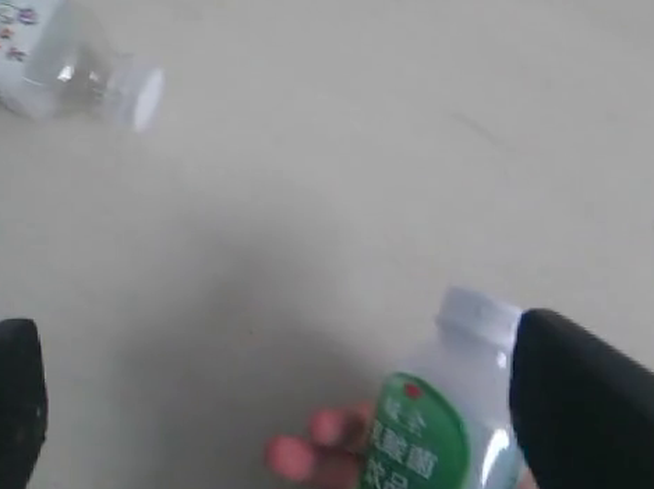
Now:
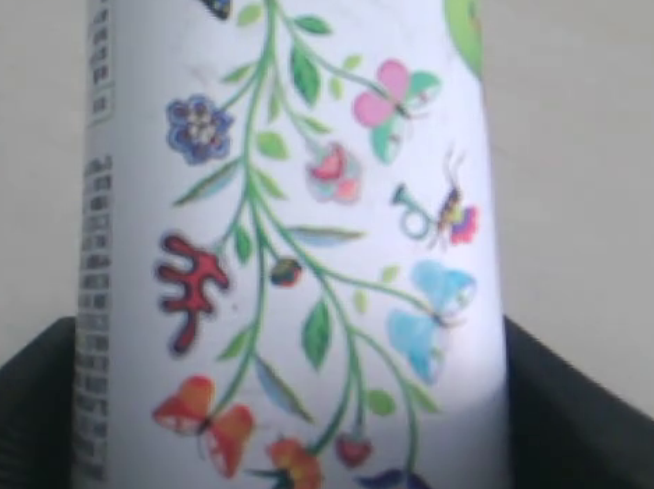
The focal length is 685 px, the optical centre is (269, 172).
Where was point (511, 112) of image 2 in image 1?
[505, 98]
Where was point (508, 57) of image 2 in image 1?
[509, 46]
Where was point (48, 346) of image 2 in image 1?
on the gripper
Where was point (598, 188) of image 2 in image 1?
[578, 178]
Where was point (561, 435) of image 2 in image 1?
on the gripper
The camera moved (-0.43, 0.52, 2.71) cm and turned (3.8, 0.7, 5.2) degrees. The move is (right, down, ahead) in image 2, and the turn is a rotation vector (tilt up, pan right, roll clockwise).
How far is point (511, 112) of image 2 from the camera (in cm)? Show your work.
In image 1: (505, 98)
Lens distortion: small
Without the rotation = (505, 98) rotated by (-3.8, -0.7, -5.2) degrees = (489, 123)
Shift in x = 489 - 511 = -22 px
Pixels from centre = 489 - 269 = 220 px
Depth = (focal length * move right - pixels from centre * move ahead) / shift = (685 * (-0.43) - 220 * 2.71) / (-22) = (-294.55 - 596.2) / (-22) = -890.75 / (-22) = 40.5 cm
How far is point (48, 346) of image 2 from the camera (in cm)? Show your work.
In image 1: it moves with the camera, so can't triangulate
Depth by eye ≈ 10.3 cm
